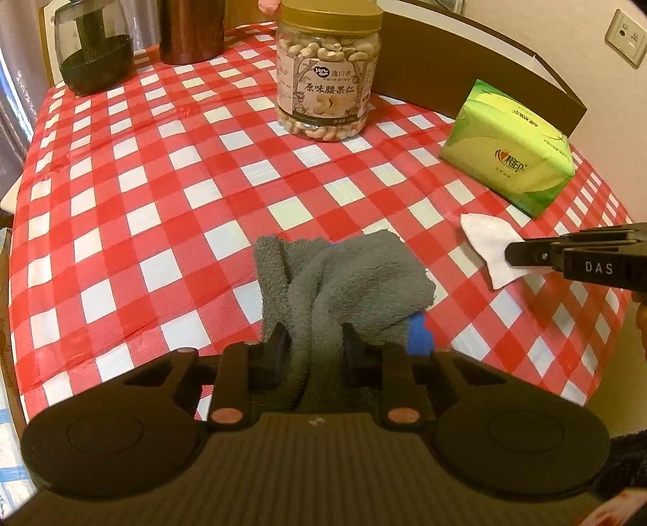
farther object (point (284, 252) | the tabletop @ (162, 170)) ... the tabletop @ (162, 170)
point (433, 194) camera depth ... 11 inches
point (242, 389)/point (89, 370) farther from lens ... point (89, 370)
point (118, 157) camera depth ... 10 inches
